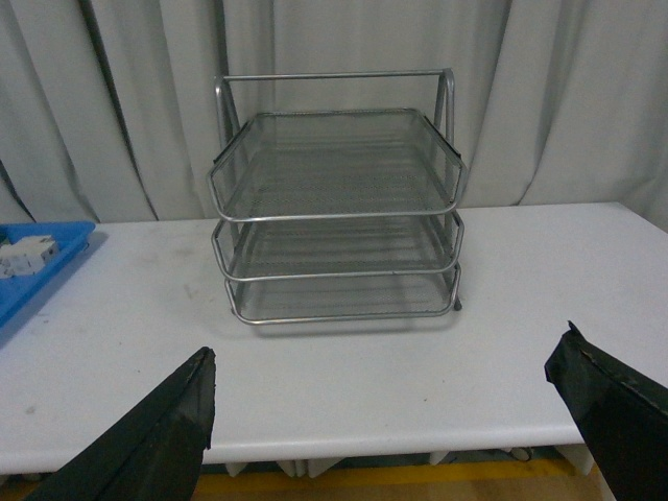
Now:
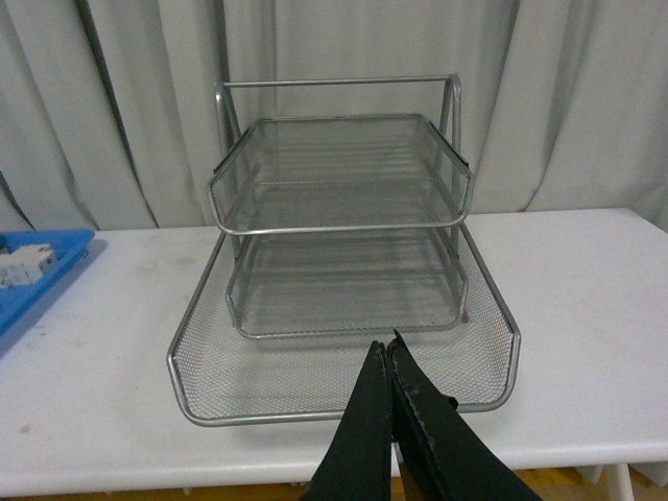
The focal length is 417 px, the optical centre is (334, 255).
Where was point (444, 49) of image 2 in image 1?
[439, 45]
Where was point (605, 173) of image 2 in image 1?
[597, 167]
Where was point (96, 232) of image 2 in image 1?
[97, 224]
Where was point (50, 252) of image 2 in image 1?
[52, 242]
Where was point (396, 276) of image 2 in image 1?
[391, 266]
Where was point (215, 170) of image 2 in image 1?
[215, 161]
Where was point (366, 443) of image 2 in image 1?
on the gripper
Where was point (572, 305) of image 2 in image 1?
[562, 294]
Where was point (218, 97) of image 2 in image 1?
[218, 90]
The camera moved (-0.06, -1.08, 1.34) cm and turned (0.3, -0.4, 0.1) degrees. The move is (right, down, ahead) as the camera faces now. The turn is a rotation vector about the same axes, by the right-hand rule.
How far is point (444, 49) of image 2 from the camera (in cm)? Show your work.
Match in image 1: (439, 45)
Lens distortion: small
Without the rotation = (439, 45) rotated by (-0.3, 0.4, -0.1) degrees = (441, 47)
Shift in x = 441 - 444 = -3 px, too small to triangulate
Estimated depth ~ 59.6 cm
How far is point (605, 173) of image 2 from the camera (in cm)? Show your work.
Match in image 1: (597, 167)
Lens distortion: small
Without the rotation = (597, 167) rotated by (-0.3, 0.4, -0.1) degrees = (601, 168)
Shift in y = 168 - 173 = -5 px, too small to triangulate
Estimated depth ~ 70.2 cm
